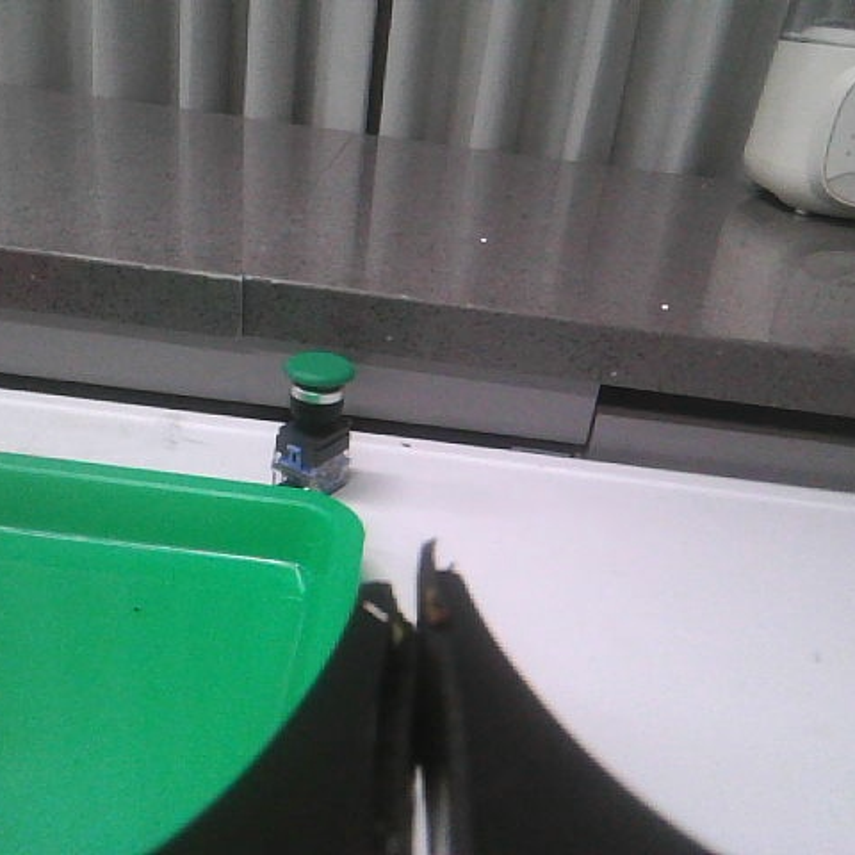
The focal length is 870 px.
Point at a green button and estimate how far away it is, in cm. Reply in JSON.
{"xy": [314, 369], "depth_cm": 46.1}
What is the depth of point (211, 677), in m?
0.35
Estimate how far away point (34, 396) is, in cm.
55.6
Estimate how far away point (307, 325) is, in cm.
52.9
